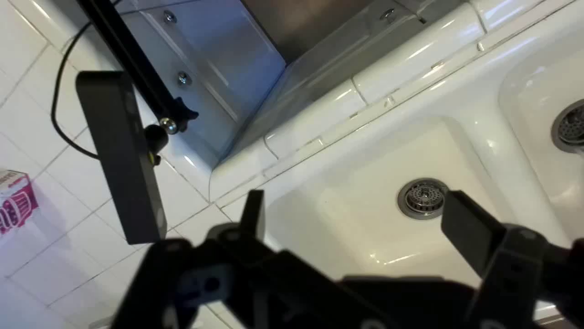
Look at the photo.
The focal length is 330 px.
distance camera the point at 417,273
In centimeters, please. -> I'd estimate 78.7 centimeters.
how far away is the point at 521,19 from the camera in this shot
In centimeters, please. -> The camera is 37.9 centimeters from the point at 521,19.
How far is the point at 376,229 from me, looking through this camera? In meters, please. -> About 0.807 meters.
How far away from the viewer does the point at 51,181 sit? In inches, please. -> About 23.8 inches.
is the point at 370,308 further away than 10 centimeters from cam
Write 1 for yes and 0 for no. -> 0
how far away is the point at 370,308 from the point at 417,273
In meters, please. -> I'd say 0.796 meters.
